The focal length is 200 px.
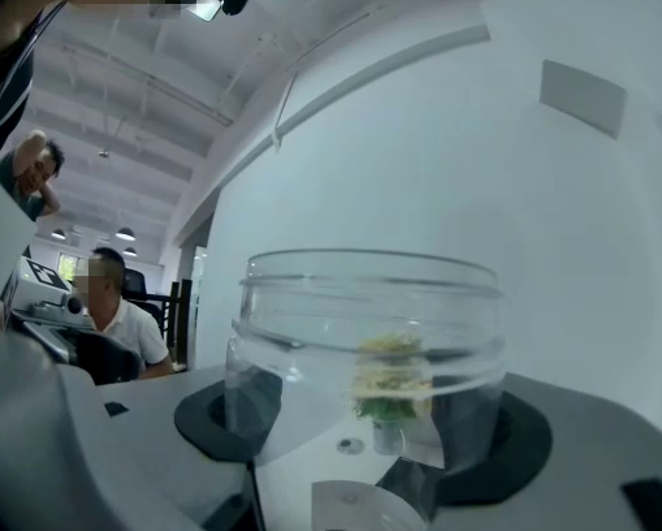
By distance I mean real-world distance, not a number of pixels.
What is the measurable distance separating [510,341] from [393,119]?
77.7cm

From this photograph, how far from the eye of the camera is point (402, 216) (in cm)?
50.8

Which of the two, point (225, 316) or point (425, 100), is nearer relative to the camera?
point (425, 100)

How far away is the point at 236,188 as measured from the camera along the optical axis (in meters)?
1.496

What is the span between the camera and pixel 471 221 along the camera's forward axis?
383 millimetres

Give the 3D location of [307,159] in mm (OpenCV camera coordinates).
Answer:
(-123, -511, 880)

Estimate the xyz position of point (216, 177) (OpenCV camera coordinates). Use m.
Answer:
(-1.268, -0.932, 1.907)

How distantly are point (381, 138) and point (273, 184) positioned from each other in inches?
26.24

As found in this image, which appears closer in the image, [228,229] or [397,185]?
[397,185]

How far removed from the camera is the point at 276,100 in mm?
1323

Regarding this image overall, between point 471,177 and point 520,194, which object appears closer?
point 520,194

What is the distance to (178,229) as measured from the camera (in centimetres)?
345.8

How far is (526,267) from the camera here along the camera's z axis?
29.0cm

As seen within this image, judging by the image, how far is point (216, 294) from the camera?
1299mm

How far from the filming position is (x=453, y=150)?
433 mm

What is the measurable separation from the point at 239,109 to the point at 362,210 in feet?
9.182

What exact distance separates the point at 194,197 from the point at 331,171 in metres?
3.152
